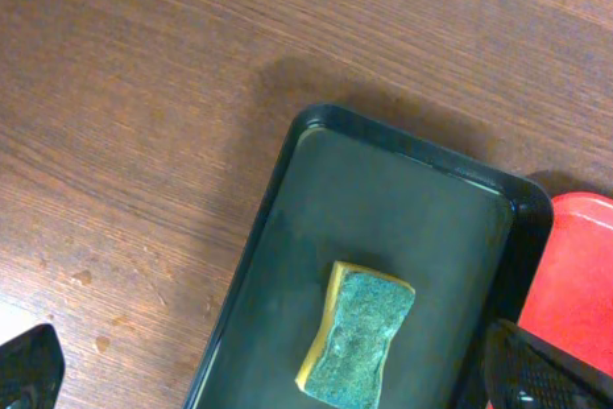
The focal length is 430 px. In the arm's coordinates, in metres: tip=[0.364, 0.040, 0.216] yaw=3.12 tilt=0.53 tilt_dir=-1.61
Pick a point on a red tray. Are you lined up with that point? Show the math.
Red tray: pixel (609, 308)
Spot straight below the gripper: (270, 263)
Offset right in the picture: about 0.259 m
Offset up in the picture: about -0.032 m
Picture right, in the arm's axes = (cos(yaw), sin(yaw)) = (cos(3.12), sin(3.12)) = (-1.000, 0.022)
Picture up, in the arm's axes = (-sin(yaw), cos(yaw)) = (-0.022, -1.000)
Move = offset right * picture right + offset up * picture up = 0.259 * (-1.000, 0.022) + (-0.032) * (-0.022, -1.000) = (-0.258, 0.038) m
Target = tip + move = (0.364, 0.040) + (-0.258, 0.038) = (0.106, 0.078) m
Length of the move = sqrt((-0.258)^2 + 0.038^2) = 0.261 m
Lined up (within 0.02 m)? 0.261 >= 0.02, so no
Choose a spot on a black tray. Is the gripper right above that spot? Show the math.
Black tray: pixel (381, 202)
Spot straight below the gripper: (270, 263)
Offset right in the picture: about 0.083 m
Offset up in the picture: about 0.046 m
Picture right, in the arm's axes = (cos(yaw), sin(yaw)) = (cos(3.12), sin(3.12)) = (-1.000, 0.022)
Picture up, in the arm's axes = (-sin(yaw), cos(yaw)) = (-0.022, -1.000)
Move = offset right * picture right + offset up * picture up = 0.083 * (-1.000, 0.022) + 0.046 * (-0.022, -1.000) = (-0.084, -0.044) m
Target = tip + move = (0.364, 0.040) + (-0.084, -0.044) = (0.280, -0.004) m
Length of the move = sqrt((-0.084)^2 + (-0.044)^2) = 0.095 m
Lined up (within 0.02 m)? 0.095 >= 0.02, so no
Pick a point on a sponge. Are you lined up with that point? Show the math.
Sponge: pixel (369, 304)
Spot straight below the gripper: (270, 263)
Offset right in the picture: about 0.069 m
Offset up in the picture: about -0.026 m
Picture right, in the arm's axes = (cos(yaw), sin(yaw)) = (cos(3.12), sin(3.12)) = (-1.000, 0.022)
Picture up, in the arm's axes = (-sin(yaw), cos(yaw)) = (-0.022, -1.000)
Move = offset right * picture right + offset up * picture up = 0.069 * (-1.000, 0.022) + (-0.026) * (-0.022, -1.000) = (-0.068, 0.028) m
Target = tip + move = (0.364, 0.040) + (-0.068, 0.028) = (0.296, 0.068) m
Length of the move = sqrt((-0.068)^2 + 0.028^2) = 0.074 m
Lined up (within 0.02 m)? 0.074 >= 0.02, so no
